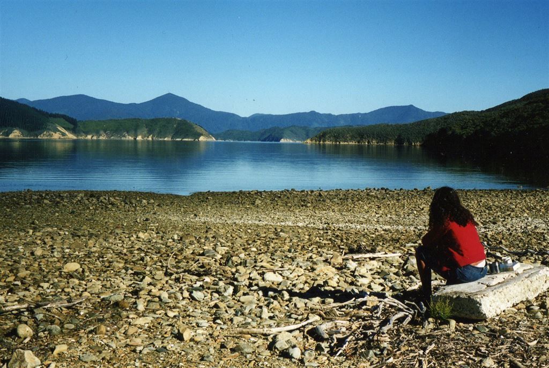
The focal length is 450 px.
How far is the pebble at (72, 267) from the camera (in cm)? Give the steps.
Endpoints: (62, 268), (80, 265)
Actual span ≈ 33.9 cm
Apparent span = √((80 − 62)² + (268 − 265)²) = 18 px
Depth = focal length × actual span ÷ apparent span = 450 × 33.9 ÷ 18 = 847.5 cm
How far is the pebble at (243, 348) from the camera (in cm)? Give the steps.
Endpoints: (233, 348), (254, 348)
Actual span ≈ 24.9 cm
Apparent span = 254 − 233 = 21 px
Depth = focal length × actual span ÷ apparent span = 450 × 24.9 ÷ 21 = 533.6 cm
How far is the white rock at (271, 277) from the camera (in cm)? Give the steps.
Endpoints: (263, 276), (283, 279)
Actual span ≈ 37.4 cm
Apparent span = √((283 − 263)² + (279 − 276)²) = 20 px
Depth = focal length × actual span ÷ apparent span = 450 × 37.4 ÷ 20 = 841.5 cm
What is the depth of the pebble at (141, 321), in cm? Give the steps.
Endpoints: (131, 322), (151, 320)
Actual span ≈ 27.5 cm
Apparent span = √((151 − 131)² + (322 − 320)²) = 20 px
Depth = focal length × actual span ÷ apparent span = 450 × 27.5 ÷ 20 = 618.8 cm
